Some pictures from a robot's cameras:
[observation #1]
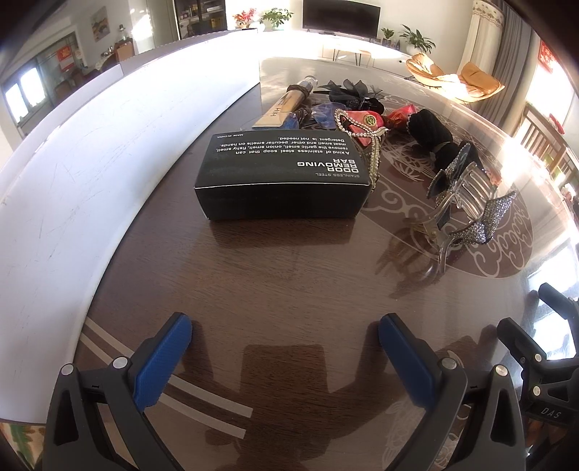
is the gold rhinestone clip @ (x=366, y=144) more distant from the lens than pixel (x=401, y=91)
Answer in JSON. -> {"value": false}
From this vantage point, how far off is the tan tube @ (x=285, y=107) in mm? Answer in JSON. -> {"value_mm": 203}
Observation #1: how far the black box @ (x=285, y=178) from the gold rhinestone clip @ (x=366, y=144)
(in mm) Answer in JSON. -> {"value_mm": 94}
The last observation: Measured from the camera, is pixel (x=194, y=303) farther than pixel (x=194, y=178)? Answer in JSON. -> {"value": false}
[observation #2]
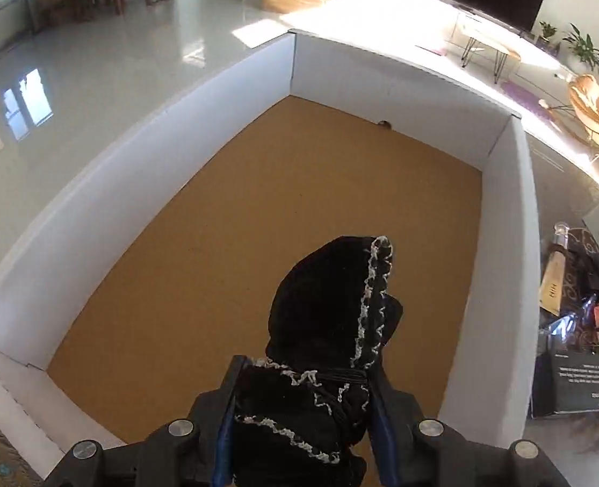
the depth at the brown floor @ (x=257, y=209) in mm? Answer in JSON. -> {"value_mm": 299}
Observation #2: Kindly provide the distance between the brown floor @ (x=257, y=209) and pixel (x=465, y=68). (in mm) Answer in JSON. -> {"value_mm": 2575}
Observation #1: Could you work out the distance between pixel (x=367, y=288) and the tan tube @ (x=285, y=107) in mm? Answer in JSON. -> {"value_mm": 200}
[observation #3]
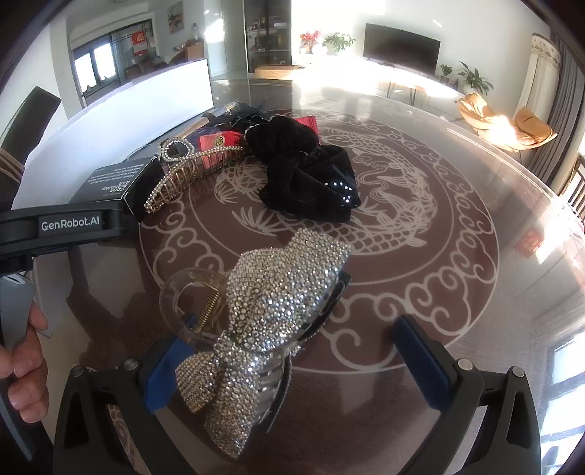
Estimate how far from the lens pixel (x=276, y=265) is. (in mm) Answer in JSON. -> {"value_mm": 86}
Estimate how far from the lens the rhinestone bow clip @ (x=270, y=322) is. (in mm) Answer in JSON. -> {"value_mm": 77}
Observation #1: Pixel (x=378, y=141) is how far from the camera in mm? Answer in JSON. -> {"value_mm": 151}
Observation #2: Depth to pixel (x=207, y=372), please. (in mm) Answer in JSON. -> {"value_mm": 210}
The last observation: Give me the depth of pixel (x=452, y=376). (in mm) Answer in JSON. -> {"value_mm": 57}
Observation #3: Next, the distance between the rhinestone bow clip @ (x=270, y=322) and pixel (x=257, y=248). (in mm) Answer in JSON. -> {"value_mm": 76}
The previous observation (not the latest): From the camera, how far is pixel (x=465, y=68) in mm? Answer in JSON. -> {"value_mm": 2076}
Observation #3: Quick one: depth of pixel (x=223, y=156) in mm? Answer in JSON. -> {"value_mm": 191}
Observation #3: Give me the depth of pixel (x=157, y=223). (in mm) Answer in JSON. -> {"value_mm": 161}
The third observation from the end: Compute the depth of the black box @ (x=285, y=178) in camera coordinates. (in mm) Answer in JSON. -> {"value_mm": 115}
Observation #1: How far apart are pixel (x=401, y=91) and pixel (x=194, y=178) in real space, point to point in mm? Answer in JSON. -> {"value_mm": 428}
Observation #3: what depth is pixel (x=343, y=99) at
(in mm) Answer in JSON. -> {"value_mm": 351}
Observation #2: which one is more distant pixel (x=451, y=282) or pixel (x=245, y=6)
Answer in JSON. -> {"value": "pixel (x=245, y=6)"}
